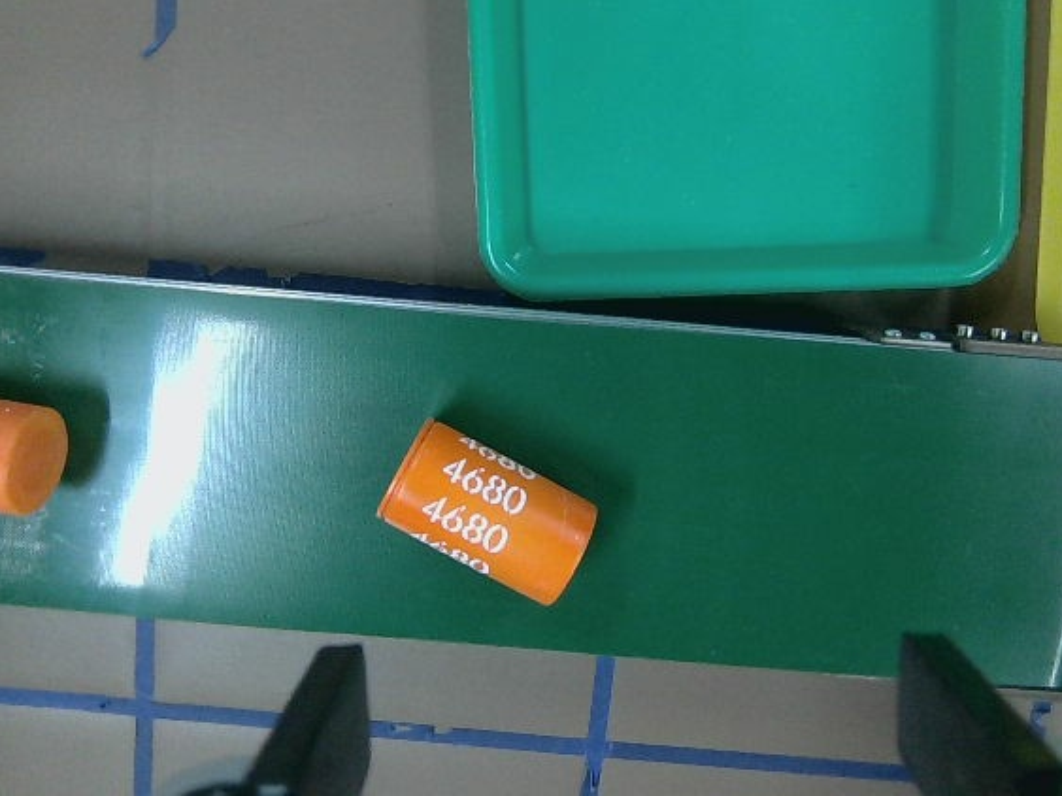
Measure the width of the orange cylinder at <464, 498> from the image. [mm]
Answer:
47 millimeters
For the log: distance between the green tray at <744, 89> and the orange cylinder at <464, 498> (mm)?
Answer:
233 millimeters
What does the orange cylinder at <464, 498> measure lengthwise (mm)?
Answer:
84 millimeters
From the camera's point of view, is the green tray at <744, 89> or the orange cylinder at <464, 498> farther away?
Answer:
The green tray
